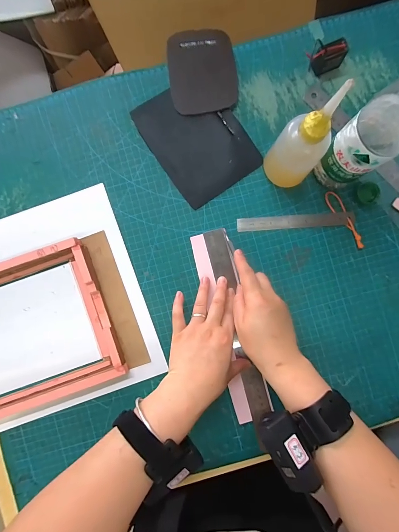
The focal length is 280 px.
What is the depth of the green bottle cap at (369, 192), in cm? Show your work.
Edges: (356, 193), (380, 193)
True span ~ 3.4 cm
Span in the image = 380 - 356 = 24 px
Distance = focal length * true span / span in the image = 280 * 3.4 / 24 = 39.7 cm
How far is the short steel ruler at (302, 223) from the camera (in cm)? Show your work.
Edges: (236, 225), (354, 218)
True span ~ 17.2 cm
Span in the image = sqrt((354 - 236)**2 + (225 - 218)**2) = 118 px
Distance = focal length * true span / span in the image = 280 * 17.2 / 118 = 40.8 cm
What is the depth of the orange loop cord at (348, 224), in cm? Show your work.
Edges: (327, 191), (363, 248)
True span ~ 9.7 cm
Span in the image = sqrt((363 - 327)**2 + (248 - 191)**2) = 67 px
Distance = focal length * true span / span in the image = 280 * 9.7 / 67 = 40.5 cm
